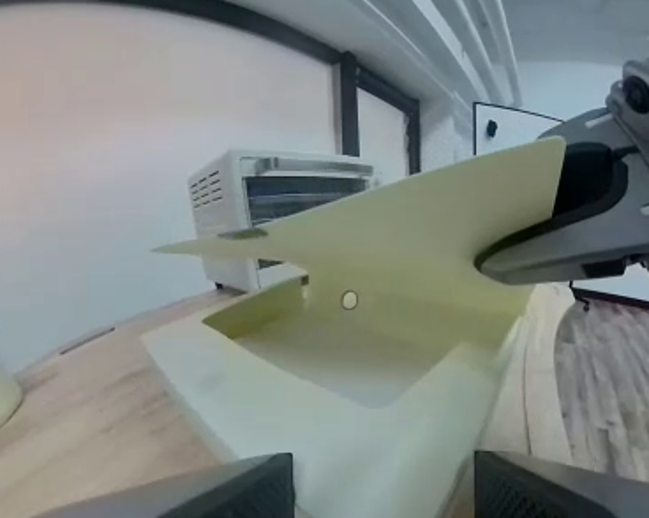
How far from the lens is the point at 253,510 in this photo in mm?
53

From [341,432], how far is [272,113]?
1.350 m

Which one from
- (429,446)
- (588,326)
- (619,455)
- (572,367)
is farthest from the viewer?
(588,326)

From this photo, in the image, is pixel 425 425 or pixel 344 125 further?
pixel 344 125

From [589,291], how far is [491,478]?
3616 millimetres

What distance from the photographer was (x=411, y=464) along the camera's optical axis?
76mm

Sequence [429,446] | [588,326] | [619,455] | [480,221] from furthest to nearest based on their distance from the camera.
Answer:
[588,326]
[619,455]
[480,221]
[429,446]

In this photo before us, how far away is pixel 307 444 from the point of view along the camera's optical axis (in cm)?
9.3

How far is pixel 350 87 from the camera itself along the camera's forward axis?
1.453m

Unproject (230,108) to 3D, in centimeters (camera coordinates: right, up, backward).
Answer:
(-38.7, 60.4, -105.2)

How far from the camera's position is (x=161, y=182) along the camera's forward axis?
89.0 cm

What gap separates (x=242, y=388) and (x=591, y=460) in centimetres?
135.3

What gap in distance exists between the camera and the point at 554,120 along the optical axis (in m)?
1.725

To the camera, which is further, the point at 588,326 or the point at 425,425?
the point at 588,326

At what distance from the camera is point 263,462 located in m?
0.072

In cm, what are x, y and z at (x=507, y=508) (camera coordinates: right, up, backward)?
(4.8, -6.9, -4.1)

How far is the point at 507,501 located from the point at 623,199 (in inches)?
5.19

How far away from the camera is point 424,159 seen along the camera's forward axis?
6.970ft

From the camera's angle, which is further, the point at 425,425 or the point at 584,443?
the point at 584,443

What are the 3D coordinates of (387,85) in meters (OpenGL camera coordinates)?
(0.364, 1.208, -1.716)

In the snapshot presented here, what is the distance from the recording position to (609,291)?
6.492 ft

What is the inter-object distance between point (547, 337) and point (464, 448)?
29.4 cm

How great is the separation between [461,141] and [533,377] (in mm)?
2461
